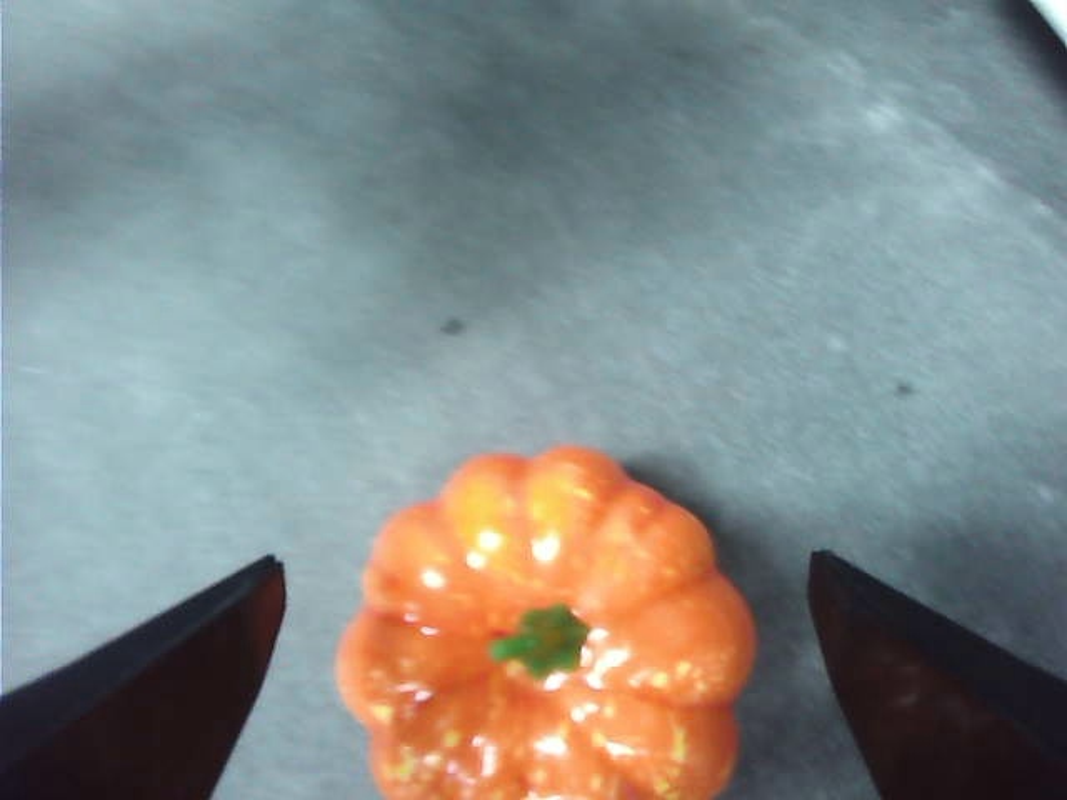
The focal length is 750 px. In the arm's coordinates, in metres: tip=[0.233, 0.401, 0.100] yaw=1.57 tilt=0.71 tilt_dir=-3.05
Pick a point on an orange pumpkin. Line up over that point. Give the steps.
Orange pumpkin: pixel (551, 642)
Where the gripper would land: (558, 587)
Error right in the image ≈ -0.002 m
Error up in the image ≈ -0.009 m
Image right, in the arm's axes = (cos(yaw), sin(yaw)) = (cos(1.57), sin(1.57)) = (0.001, 1.000)
Image up, in the arm's axes = (-sin(yaw), cos(yaw)) = (-1.000, 0.001)
Move = error right × image right + error up × image up = -0.002 × (0.001, 1.000) + (-0.009) × (-1.000, 0.001) = (0.009, -0.002) m
Target = tip + move = (0.233, 0.401) + (0.009, -0.002) = (0.242, 0.399) m
Length of the move = √(0.009² + (-0.002)²) = 0.009 m
Already lined up (within 0.02 m)? 0.009 < 0.02, so yes
